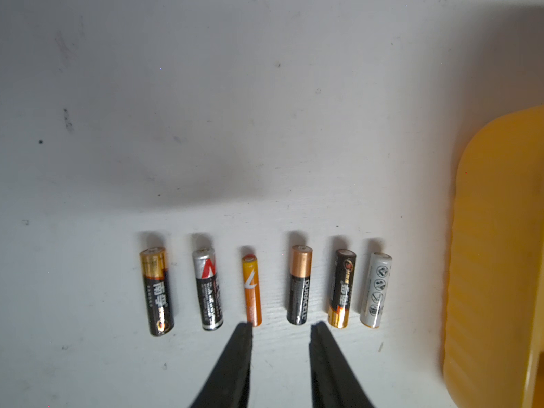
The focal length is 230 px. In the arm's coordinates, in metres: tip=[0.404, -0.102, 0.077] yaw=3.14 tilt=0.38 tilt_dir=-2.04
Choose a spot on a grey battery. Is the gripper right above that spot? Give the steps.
Grey battery: pixel (380, 260)
Spot straight below the gripper: (267, 268)
Gap right in the image ≈ 0.076 m
Gap up in the image ≈ 0.005 m
Image right, in the arm's axes = (cos(yaw), sin(yaw)) = (cos(3.14), sin(3.14)) = (-1.000, 0.002)
Image up, in the arm's axes = (-sin(yaw), cos(yaw)) = (-0.002, -1.000)
Move = gap right × image right + gap up × image up = 0.076 × (-1.000, 0.002) + 0.005 × (-0.002, -1.000) = (-0.076, -0.005) m
Goal = tip + move = (0.404, -0.102) + (-0.076, -0.005) = (0.328, -0.107) m
Length of the move = √((-0.076)² + (-0.005)²) = 0.076 m
Lined up (within 0.02 m)? 0.076 ≥ 0.02, so no
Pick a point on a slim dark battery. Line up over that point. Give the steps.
Slim dark battery: pixel (153, 257)
Spot straight below the gripper: (267, 268)
Gap right in the image ≈ -0.068 m
Gap up in the image ≈ 0.016 m
Image right, in the arm's axes = (cos(yaw), sin(yaw)) = (cos(3.14), sin(3.14)) = (-1.000, 0.002)
Image up, in the arm's axes = (-sin(yaw), cos(yaw)) = (-0.002, -1.000)
Move = gap right × image right + gap up × image up = -0.068 × (-1.000, 0.002) + 0.016 × (-0.002, -1.000) = (0.068, -0.016) m
Goal = tip + move = (0.404, -0.102) + (0.068, -0.016) = (0.472, -0.118) m
Length of the move = √(0.068² + (-0.016)²) = 0.070 m
Already lined up (within 0.02 m)? 0.070 ≥ 0.02, so no
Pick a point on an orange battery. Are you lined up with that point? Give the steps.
Orange battery: pixel (250, 268)
Spot straight below the gripper: (267, 268)
Gap right in the image ≈ -0.011 m
Gap up in the image ≈ 0.004 m
Image right, in the arm's axes = (cos(yaw), sin(yaw)) = (cos(3.14), sin(3.14)) = (-1.000, 0.002)
Image up, in the arm's axes = (-sin(yaw), cos(yaw)) = (-0.002, -1.000)
Move = gap right × image right + gap up × image up = -0.011 × (-1.000, 0.002) + 0.004 × (-0.002, -1.000) = (0.011, -0.004) m
Goal = tip + move = (0.404, -0.102) + (0.011, -0.004) = (0.415, -0.106) m
Length of the move = √(0.011² + (-0.004)²) = 0.012 m
Lined up (within 0.02 m)? 0.012 < 0.02, so yes
